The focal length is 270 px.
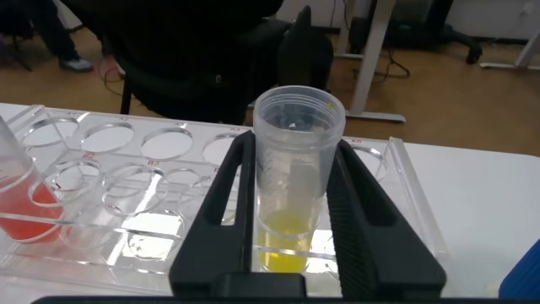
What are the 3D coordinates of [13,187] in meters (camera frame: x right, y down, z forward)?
(-0.127, 0.016, 0.135)

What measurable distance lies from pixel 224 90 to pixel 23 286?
25.41 inches

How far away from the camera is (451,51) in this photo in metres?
2.484

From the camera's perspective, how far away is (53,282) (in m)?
0.165

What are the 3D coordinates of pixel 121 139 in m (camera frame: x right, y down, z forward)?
(-0.147, -0.016, 0.274)

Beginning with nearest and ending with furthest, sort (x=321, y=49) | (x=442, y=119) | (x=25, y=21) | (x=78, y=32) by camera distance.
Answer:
(x=321, y=49)
(x=442, y=119)
(x=25, y=21)
(x=78, y=32)

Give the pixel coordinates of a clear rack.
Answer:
(126, 169)

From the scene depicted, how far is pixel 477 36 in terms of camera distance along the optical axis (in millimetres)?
2689

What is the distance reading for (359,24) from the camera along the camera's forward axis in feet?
7.723

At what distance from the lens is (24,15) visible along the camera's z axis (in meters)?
2.113

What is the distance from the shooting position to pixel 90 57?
7.208 feet

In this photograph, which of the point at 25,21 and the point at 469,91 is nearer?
the point at 469,91

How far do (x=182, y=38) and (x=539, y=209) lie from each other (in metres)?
0.659

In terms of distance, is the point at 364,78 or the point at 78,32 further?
the point at 78,32

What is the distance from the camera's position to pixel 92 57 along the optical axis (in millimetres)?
2198

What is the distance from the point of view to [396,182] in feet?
0.470

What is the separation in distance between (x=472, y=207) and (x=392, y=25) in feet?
8.811

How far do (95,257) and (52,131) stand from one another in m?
0.178
